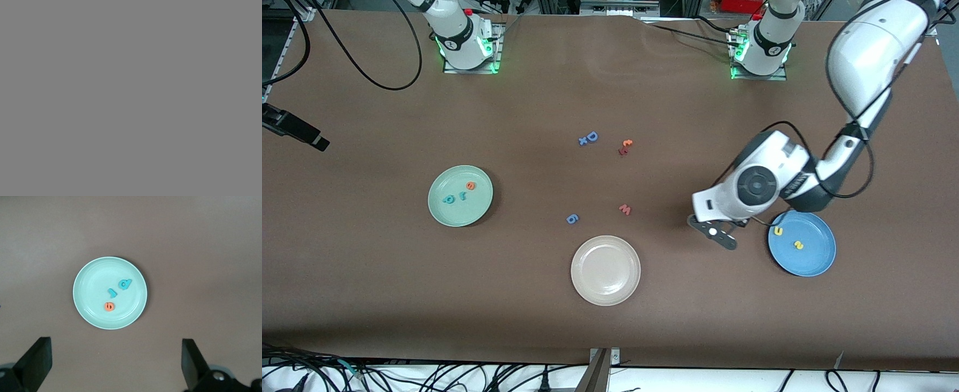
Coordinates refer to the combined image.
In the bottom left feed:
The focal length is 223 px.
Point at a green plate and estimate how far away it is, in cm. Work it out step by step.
Location: (92, 285)
Edges: (72, 293), (147, 293)
Apparent span = 147 - 72 = 75 px
Actual span: about 20.1 cm
Depth = focal length * actual span / apparent span = 223 * 20.1 / 75 = 59.8 cm
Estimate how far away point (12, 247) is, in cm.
61.7
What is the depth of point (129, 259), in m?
0.602
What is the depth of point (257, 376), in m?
0.617
